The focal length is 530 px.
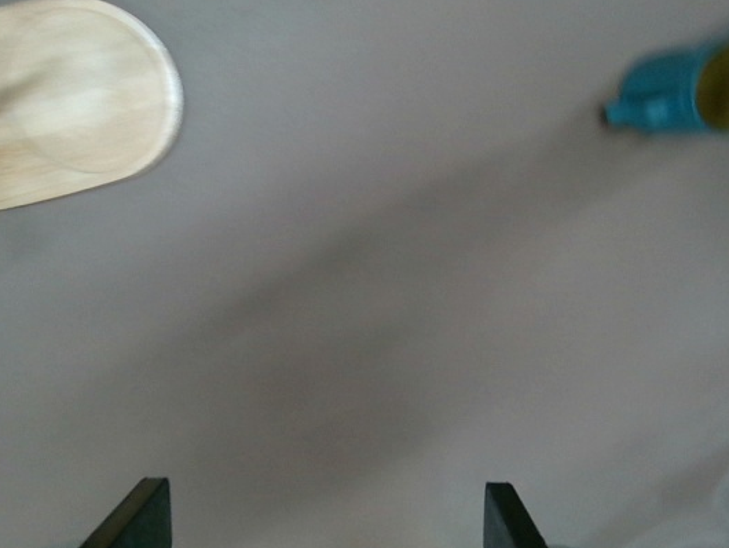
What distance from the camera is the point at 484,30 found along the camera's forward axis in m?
0.48

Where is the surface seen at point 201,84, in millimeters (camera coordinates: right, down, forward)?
(-132, -153, 434)

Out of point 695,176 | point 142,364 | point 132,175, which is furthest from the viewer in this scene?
point 695,176

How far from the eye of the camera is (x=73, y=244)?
43.9cm

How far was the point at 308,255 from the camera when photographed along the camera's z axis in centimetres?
48.9

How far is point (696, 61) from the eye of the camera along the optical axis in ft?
1.43

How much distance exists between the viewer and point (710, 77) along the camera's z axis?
44.4cm

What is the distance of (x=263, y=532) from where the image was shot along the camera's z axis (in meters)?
0.55

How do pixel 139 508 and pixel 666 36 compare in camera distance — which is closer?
pixel 139 508

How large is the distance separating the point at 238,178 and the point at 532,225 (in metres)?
0.29

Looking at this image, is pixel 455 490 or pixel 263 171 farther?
pixel 455 490

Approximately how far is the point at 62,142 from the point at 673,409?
0.71m

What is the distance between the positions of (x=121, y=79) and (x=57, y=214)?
12.1 centimetres

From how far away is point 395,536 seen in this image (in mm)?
590

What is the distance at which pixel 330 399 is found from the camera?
529mm

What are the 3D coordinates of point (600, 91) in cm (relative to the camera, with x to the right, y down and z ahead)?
(22.8, -17.6, 51.8)

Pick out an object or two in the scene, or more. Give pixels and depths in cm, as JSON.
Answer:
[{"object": "cup", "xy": [689, 91], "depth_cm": 43.2}]

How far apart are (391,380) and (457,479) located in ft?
0.50
